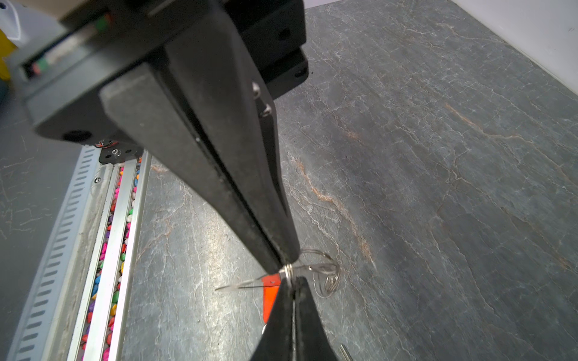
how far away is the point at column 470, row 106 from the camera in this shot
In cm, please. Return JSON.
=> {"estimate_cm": 33.5}
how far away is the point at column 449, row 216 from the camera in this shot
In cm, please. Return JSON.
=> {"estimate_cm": 25.7}
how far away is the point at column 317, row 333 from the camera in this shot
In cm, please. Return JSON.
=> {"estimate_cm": 6.2}
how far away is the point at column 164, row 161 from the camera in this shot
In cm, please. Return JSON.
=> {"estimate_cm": 6.6}
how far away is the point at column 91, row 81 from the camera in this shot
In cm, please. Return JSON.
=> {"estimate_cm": 6.1}
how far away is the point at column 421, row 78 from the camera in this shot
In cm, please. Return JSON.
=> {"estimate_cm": 37.7}
